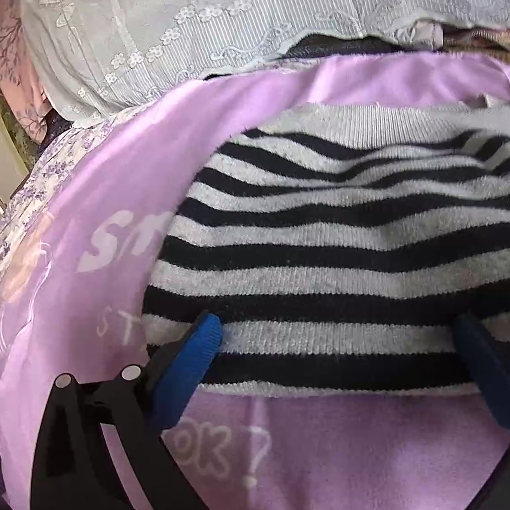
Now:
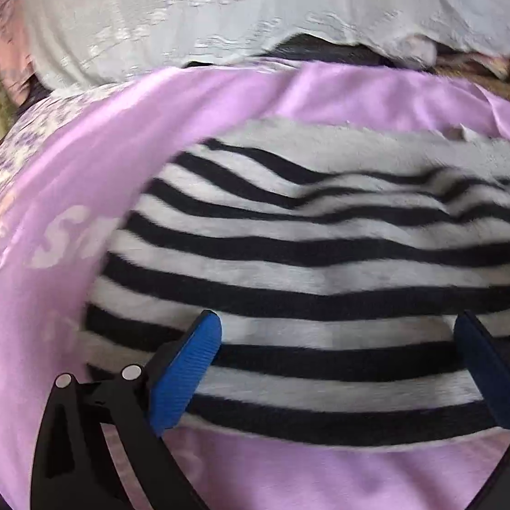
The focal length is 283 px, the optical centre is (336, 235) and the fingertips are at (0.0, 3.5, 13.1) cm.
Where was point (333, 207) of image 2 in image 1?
[379, 175]
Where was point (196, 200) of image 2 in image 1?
[247, 183]
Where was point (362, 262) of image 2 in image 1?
[416, 215]
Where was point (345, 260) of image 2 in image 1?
[400, 215]
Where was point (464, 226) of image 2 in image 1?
[503, 177]
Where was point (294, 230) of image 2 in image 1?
[346, 196]
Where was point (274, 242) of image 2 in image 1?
[329, 208]
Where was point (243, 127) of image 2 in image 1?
[280, 117]
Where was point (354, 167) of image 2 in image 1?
[392, 140]
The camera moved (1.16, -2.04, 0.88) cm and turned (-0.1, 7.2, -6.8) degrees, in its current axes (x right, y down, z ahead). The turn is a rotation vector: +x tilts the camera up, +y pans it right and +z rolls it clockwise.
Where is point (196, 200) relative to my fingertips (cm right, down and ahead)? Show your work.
In image 1: (247, 183)
Lens distortion: large, but it mostly cancels out here
Without the rotation = (247, 183) rotated by (0.1, -7.2, 6.8) degrees = (213, 167)
Parallax in y = 167 - 200 = -33 px
Pixels from centre = 167 - 235 = -68 px
Depth = (focal length × move down - pixels from centre × move ahead) / parallax = (283 × (-2.04) - (-68) × 0.88) / (-33) = (-577.32 - (-59.84)) / (-33) = -517.48 / (-33) = 15.7 cm
Right of the camera ≈ -8.5 cm
Down from the camera ≈ -2.2 cm
From the fingertips = (right, down, depth) - fingertips = (-8.5, -2.2, 15.7) - (0.0, 3.5, 13.1) = (-8.5, -5.7, 2.6) cm
Between the fingers? no
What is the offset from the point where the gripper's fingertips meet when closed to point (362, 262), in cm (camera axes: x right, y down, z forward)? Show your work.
In image 1: (416, 215)
Lens distortion: small
Without the rotation = (416, 215) rotated by (0.1, -7.2, 6.8) degrees = (381, 222)
Parallax in y = 222 - 262 = -40 px
Pixels from centre = 222 - 235 = -13 px
Depth = (focal length × move down - pixels from centre × move ahead) / parallax = (283 × (-2.04) - (-13) × 0.88) / (-40) = (-577.32 - (-11.44)) / (-40) = -565.88 / (-40) = 14.1 cm
Right of the camera = (x - centre x) × depth / focal length = (362 - 336) × 14.1 / 283 = 1.3 cm
Down from the camera = (y - centre y) × depth / focal length = (262 - 235) × 14.1 / 283 = 1.3 cm
From the fingertips = (right, down, depth) - fingertips = (1.3, 1.3, 14.1) - (0.0, 3.5, 13.1) = (1.3, -2.2, 1.0) cm
Between the fingers? no
